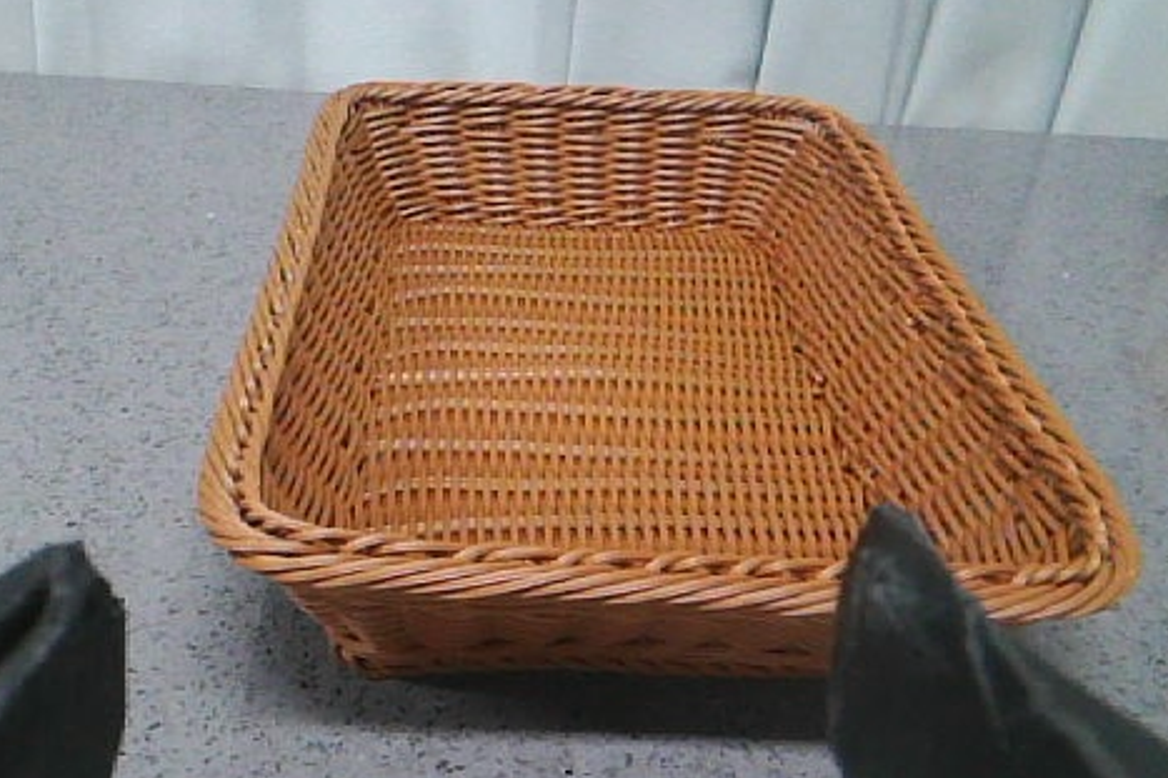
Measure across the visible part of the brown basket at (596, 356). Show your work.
Actual size ≈ 24.2 cm
Edge pixels: (231, 380), (1036, 380)
Size in the image = 1036 − 231 = 805 px
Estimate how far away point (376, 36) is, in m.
0.73
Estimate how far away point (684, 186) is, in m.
0.57
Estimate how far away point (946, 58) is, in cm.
74.3
